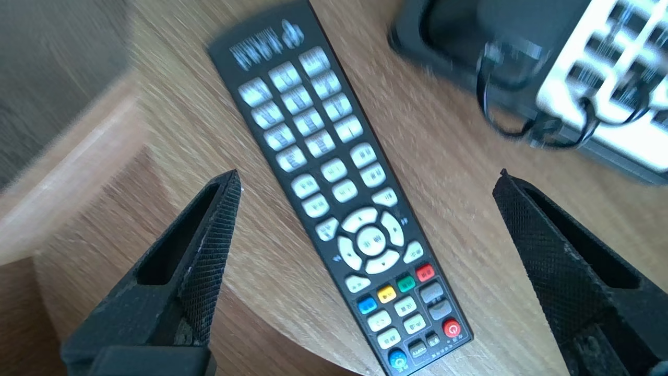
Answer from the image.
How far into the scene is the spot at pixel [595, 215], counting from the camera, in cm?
18.3 cm
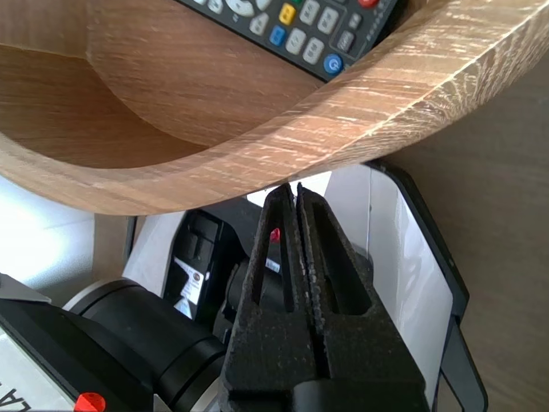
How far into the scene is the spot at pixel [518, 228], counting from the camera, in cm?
62.9 cm
